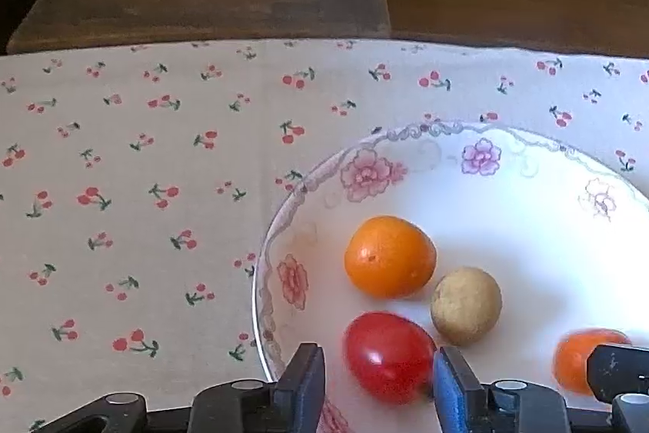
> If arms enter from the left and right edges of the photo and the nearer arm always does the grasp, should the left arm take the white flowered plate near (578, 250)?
No
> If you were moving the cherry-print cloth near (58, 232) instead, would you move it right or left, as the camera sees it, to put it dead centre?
Right
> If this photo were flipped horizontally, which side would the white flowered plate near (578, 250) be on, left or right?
Left
